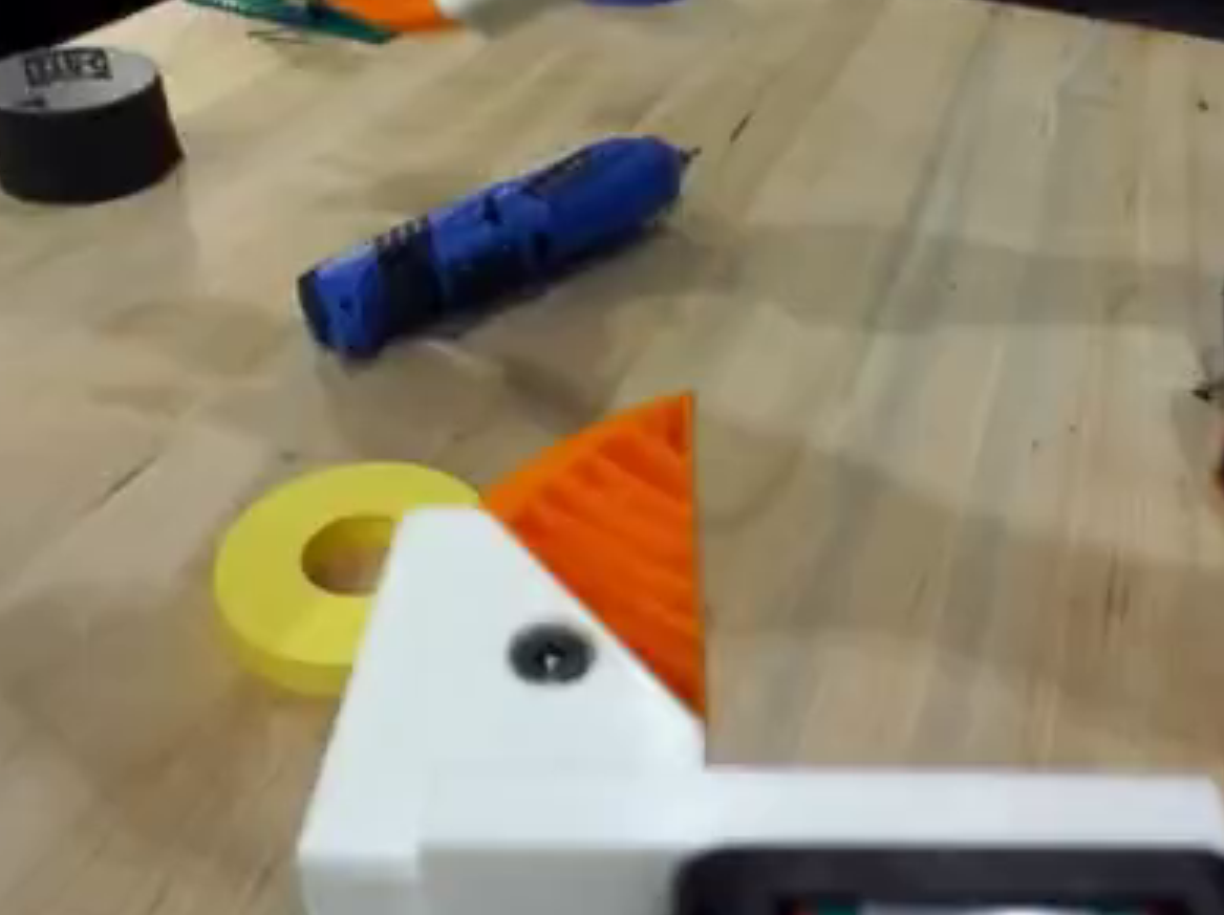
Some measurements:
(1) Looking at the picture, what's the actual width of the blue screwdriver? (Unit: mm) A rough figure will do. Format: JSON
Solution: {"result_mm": 49}
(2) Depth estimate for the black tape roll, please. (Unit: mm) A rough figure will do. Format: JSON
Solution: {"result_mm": 539}
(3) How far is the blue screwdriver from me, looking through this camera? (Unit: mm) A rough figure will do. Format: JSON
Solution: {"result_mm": 497}
